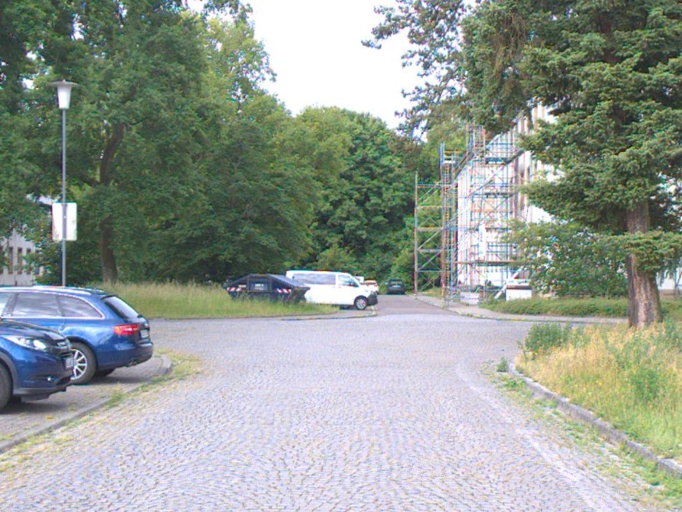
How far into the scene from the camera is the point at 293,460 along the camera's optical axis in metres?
10.9

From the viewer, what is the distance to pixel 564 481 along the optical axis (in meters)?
10.3

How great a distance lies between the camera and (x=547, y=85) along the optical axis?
26.7 metres

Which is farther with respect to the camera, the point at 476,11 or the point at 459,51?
the point at 459,51

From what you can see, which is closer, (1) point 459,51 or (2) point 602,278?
(1) point 459,51

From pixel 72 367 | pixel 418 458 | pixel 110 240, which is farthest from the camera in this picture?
pixel 110 240

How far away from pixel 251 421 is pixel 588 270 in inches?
1703

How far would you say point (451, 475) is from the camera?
10.1 meters

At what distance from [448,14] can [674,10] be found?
6587mm

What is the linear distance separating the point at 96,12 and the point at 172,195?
3493 cm

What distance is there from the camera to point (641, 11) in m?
26.6

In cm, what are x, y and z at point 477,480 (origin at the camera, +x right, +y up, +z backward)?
(110, -172, -1008)

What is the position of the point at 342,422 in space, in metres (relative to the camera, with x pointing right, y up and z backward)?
(0.01, -1.81, -14.32)

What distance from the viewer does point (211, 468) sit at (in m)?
10.3

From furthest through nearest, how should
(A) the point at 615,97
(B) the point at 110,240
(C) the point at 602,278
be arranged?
(B) the point at 110,240, (C) the point at 602,278, (A) the point at 615,97

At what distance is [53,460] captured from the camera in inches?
446

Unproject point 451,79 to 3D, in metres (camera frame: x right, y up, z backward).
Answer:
(2.70, 4.08, -30.59)

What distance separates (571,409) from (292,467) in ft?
21.4

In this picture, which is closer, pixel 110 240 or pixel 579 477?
pixel 579 477

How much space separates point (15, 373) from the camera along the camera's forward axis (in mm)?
15081

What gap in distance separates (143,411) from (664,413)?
6.63 meters

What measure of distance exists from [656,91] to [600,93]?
117cm

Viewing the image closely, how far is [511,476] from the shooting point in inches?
405
